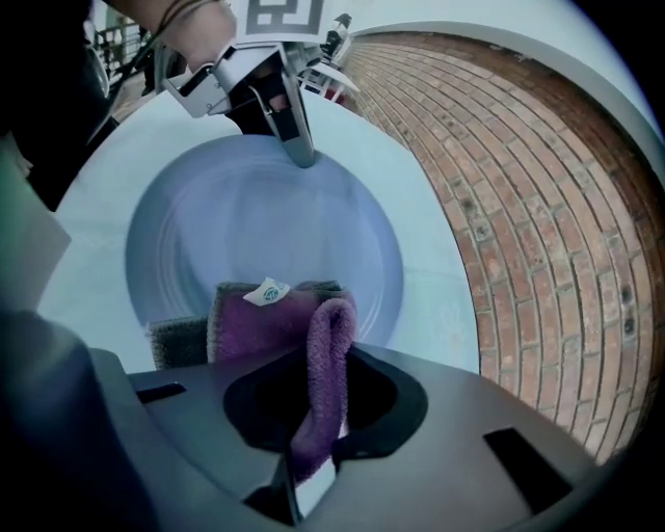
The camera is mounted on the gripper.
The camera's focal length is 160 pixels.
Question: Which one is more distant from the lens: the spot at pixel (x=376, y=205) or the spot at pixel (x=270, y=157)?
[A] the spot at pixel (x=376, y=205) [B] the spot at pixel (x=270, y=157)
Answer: A

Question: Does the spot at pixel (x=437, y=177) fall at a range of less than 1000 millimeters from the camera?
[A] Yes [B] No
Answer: A

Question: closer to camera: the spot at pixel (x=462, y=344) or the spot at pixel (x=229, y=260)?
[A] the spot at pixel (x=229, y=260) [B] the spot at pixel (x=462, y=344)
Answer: A

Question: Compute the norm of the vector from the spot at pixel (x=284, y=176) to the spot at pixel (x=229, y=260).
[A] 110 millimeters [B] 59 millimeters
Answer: A

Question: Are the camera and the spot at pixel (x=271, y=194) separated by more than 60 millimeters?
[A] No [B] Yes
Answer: B

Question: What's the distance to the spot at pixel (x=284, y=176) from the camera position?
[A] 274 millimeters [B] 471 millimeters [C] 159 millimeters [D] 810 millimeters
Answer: C

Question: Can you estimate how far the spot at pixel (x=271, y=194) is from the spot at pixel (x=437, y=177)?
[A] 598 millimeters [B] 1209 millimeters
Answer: A

